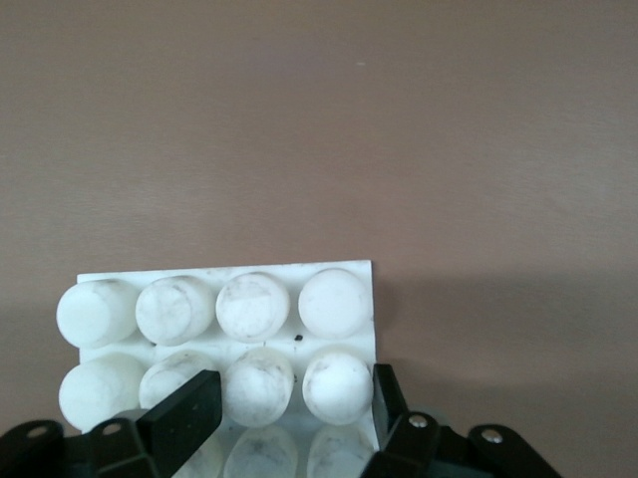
[request] Would you say pixel (x=304, y=225) lies more than 33 cm from where the camera is? (Y/N)
[reply] N.
[request] Pixel (x=510, y=346) — depth?
[reply] 16.2 cm.
[request] Depth of pixel (x=133, y=27) from the viewer?
[reply] 17.8 cm.
[request] From the camera, how far is pixel (x=529, y=203)?
[reply] 16.4 cm.
[request] Tell me how far into the scene pixel (x=163, y=284) sits, measured from the camera.
[reply] 14.6 cm.
[request] Give the depth of pixel (x=79, y=296) relative to the camera.
[reply] 14.7 cm.
[request] From the camera, how far is pixel (x=598, y=224)?
[reply] 16.2 cm.
